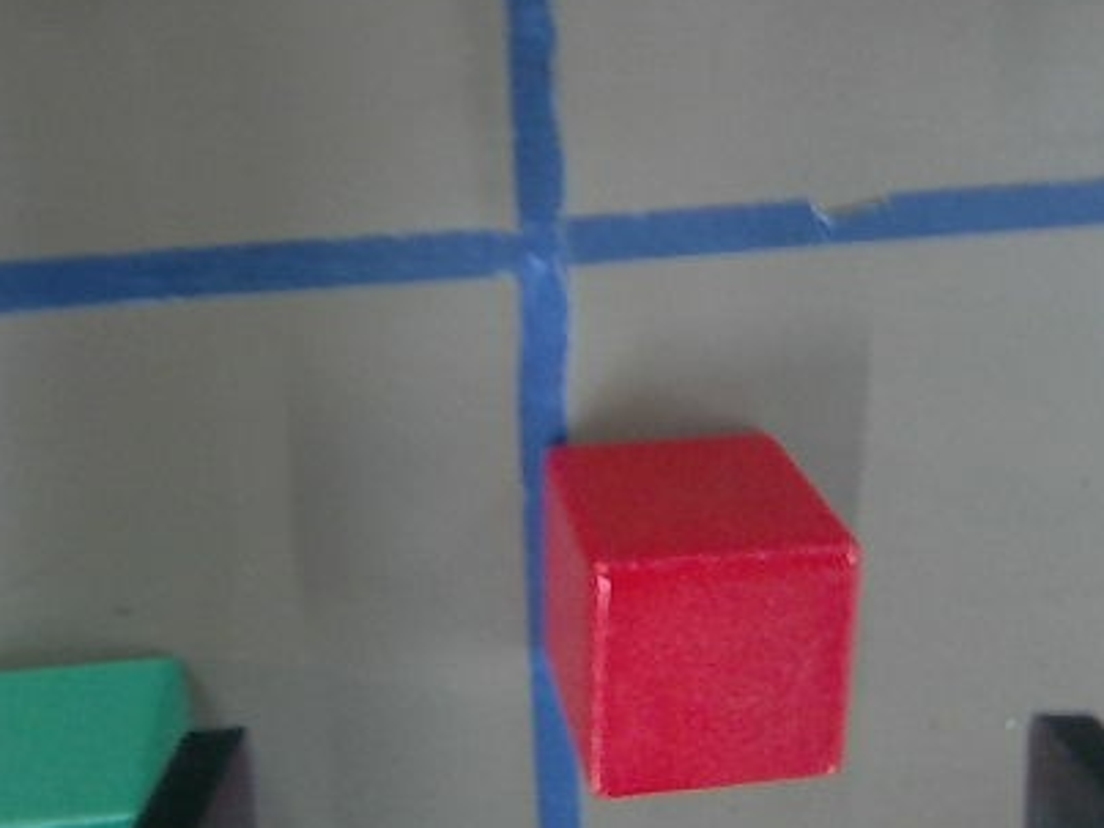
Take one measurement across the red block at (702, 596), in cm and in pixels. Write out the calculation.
Real size ≈ 6.6 cm
Opposite edges: (691, 438), (717, 785)
Size in the image = sqrt((717 - 691)^2 + (785 - 438)^2) = 348 px
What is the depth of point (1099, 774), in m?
0.13
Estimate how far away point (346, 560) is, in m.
0.26
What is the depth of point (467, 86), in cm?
23.5
